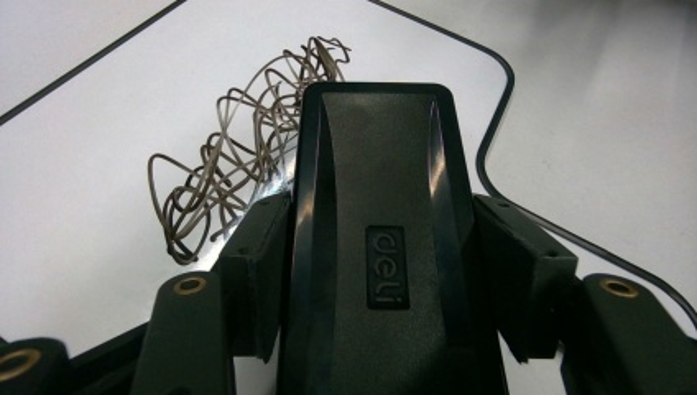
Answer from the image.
Question: Give the pixel coordinates of the black eraser. (Use N/A if it's out of view.)
Answer: <378, 239>

Question: Which is nearest the camera out of the spot at <303, 367> and the spot at <291, 117>?
Answer: The spot at <303, 367>.

